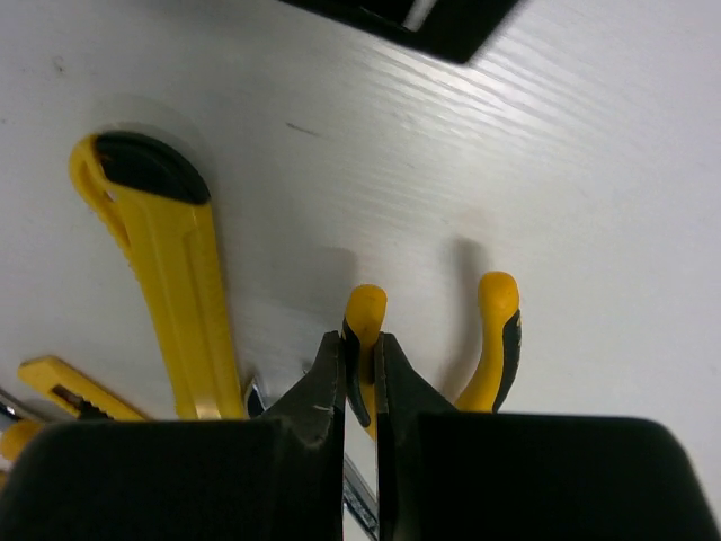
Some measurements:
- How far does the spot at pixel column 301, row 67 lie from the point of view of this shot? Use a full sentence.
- Looking through the camera, the spot at pixel column 301, row 67 is about 4.5 inches away.
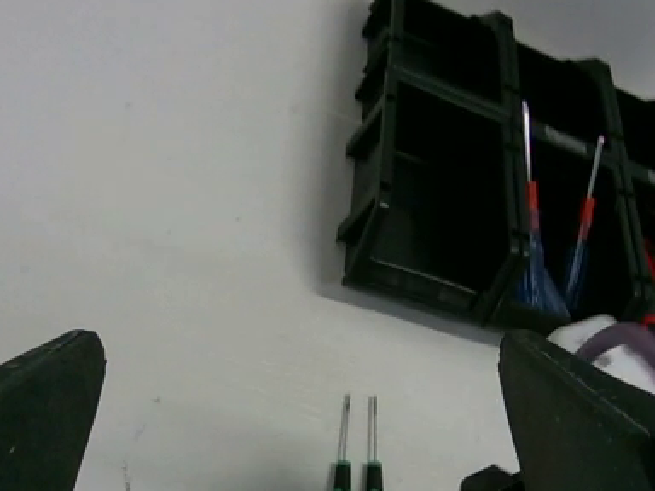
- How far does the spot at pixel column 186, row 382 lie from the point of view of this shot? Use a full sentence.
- Looking through the camera, the spot at pixel column 186, row 382 is about 16.6 inches away.
